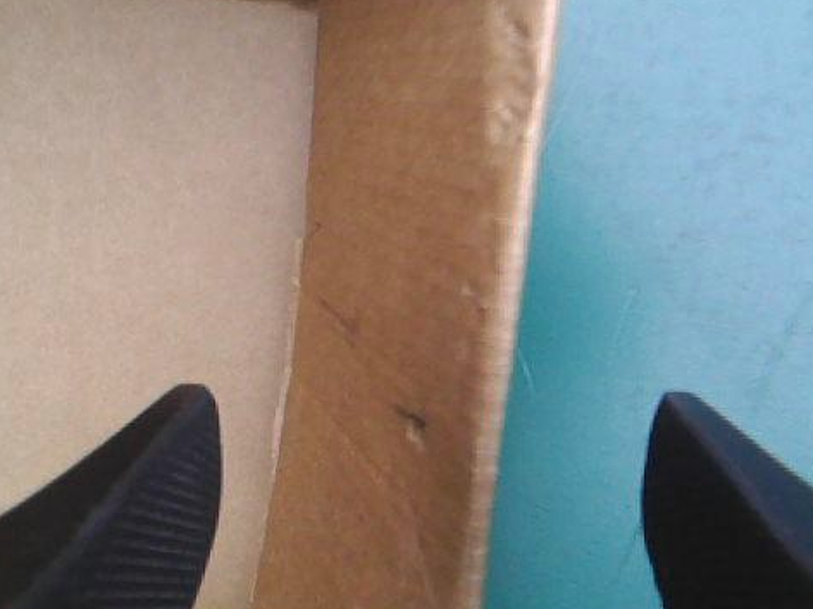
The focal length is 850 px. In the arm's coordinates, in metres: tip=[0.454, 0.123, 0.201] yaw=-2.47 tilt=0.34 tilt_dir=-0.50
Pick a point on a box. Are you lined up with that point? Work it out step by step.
Box: at (212, 100)
Going straight down, the gripper lands at: (482, 325)
Offset right in the picture ≈ -0.076 m
Offset up in the picture ≈ 0.060 m
Picture right, in the arm's axes = (cos(yaw), sin(yaw)) = (cos(-2.47), sin(-2.47)) = (-0.783, -0.622)
Picture up, in the arm's axes = (-sin(yaw), cos(yaw)) = (0.622, -0.783)
Move = offset right × picture right + offset up × picture up = -0.076 × (-0.783, -0.622) + 0.060 × (0.622, -0.783) = (0.097, 0.000) m
Goal = tip + move = (0.454, 0.123) + (0.097, 0.000) = (0.551, 0.123) m
Length of the move = √(0.097² + 0.000²) = 0.097 m
Lined up (within 0.02 m)? 0.097 ≥ 0.02, so no
